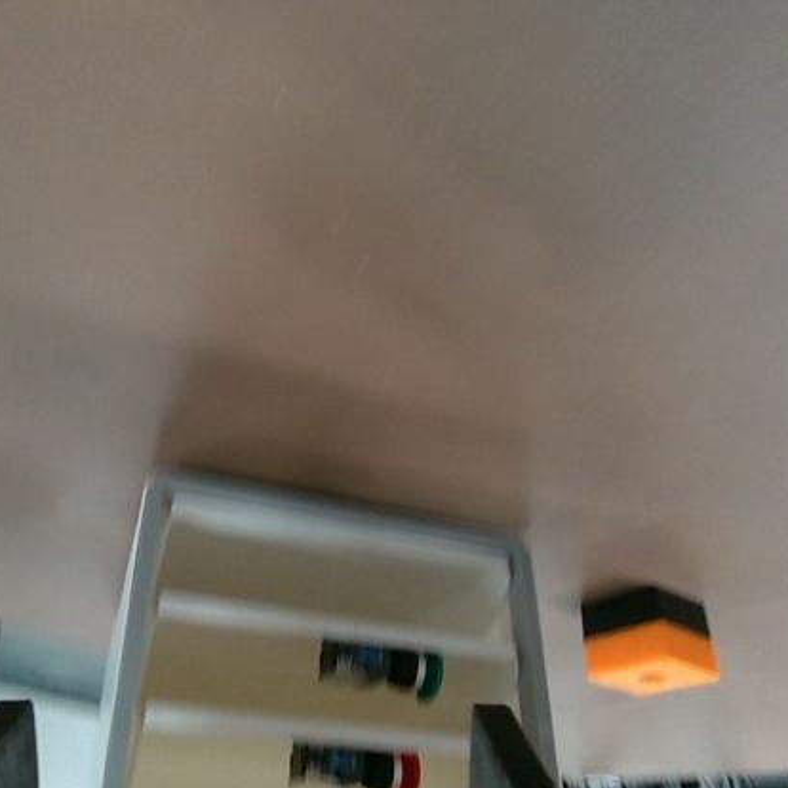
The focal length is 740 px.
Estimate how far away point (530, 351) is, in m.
0.37
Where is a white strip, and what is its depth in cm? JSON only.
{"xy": [181, 608], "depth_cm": 45.2}
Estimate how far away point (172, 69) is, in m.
0.26
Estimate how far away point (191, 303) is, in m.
0.36
